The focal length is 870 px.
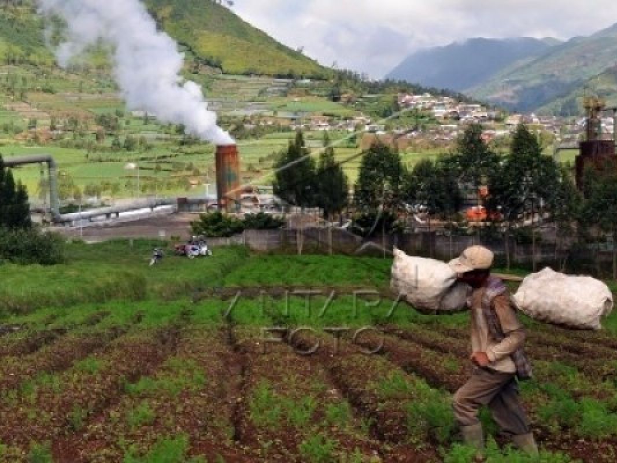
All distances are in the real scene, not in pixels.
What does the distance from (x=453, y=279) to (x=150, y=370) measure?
9568mm

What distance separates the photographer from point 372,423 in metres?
12.3

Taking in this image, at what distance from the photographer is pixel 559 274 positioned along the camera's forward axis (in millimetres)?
11109

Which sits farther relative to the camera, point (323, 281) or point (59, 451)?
point (323, 281)

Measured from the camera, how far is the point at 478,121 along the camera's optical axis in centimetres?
7832

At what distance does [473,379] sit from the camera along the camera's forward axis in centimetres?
1013

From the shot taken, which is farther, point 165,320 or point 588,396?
point 165,320

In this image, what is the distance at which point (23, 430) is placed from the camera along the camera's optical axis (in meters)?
12.0

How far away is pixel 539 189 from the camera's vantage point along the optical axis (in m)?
58.0

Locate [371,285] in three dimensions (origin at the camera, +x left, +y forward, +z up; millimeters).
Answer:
(-3264, 44901, -2800)

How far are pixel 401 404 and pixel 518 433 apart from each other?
2824mm

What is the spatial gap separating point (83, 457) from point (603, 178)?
50.2m

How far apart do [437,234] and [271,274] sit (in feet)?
57.0

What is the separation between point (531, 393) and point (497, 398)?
11.5 feet

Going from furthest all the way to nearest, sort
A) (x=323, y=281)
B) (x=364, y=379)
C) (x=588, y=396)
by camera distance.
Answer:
(x=323, y=281)
(x=364, y=379)
(x=588, y=396)

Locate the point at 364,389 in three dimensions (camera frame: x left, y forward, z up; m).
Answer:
(-0.93, 14.58, -2.65)

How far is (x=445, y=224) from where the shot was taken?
214ft

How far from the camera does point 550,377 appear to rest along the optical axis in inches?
598

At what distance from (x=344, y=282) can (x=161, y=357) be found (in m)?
26.5

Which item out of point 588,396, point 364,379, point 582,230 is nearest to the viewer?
point 588,396

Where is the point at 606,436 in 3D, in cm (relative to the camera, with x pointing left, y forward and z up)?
(-371, 1078, -255)

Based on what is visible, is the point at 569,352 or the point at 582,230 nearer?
the point at 569,352

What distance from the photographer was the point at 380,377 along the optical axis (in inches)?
604
